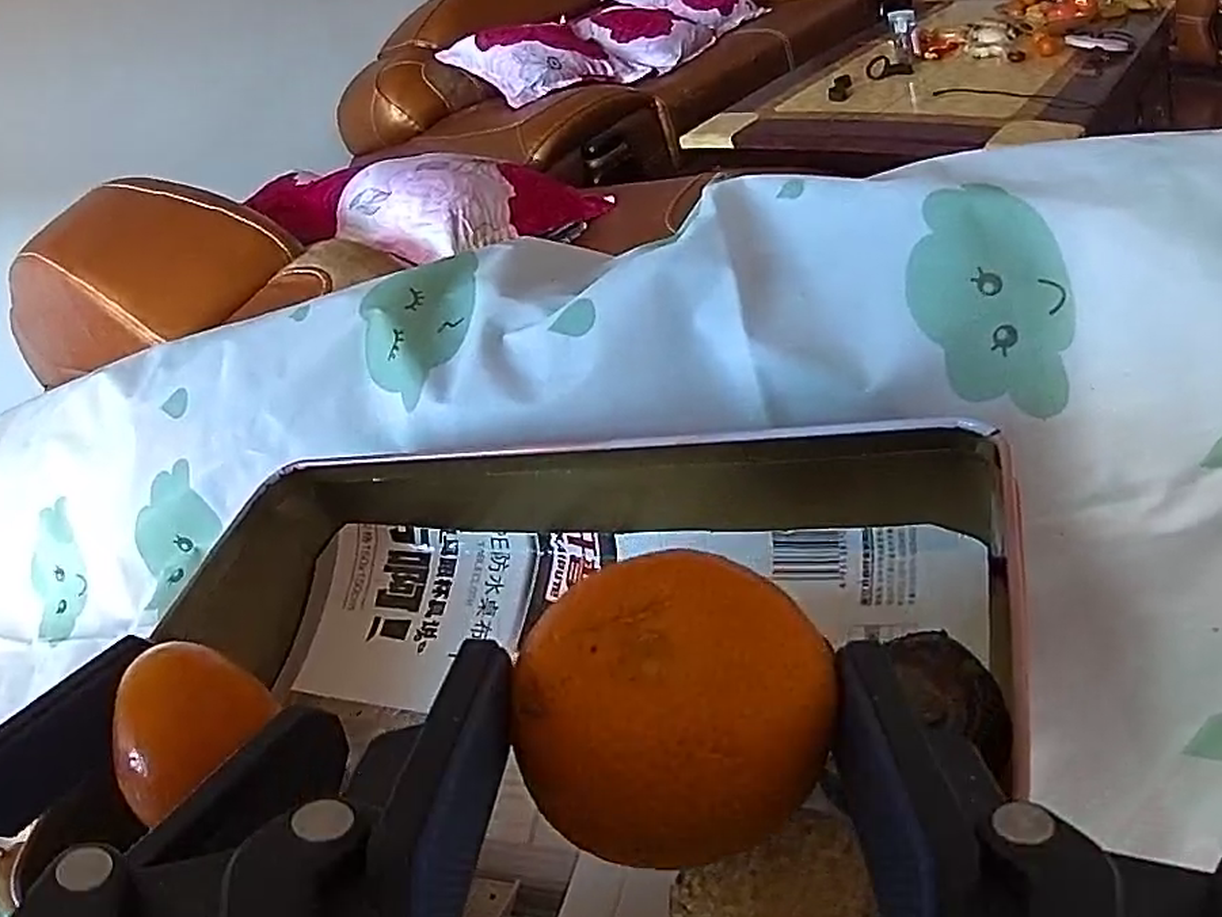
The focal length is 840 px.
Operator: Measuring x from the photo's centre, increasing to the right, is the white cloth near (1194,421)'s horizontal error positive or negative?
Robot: positive
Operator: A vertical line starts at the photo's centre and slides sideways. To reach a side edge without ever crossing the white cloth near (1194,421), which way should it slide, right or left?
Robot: left
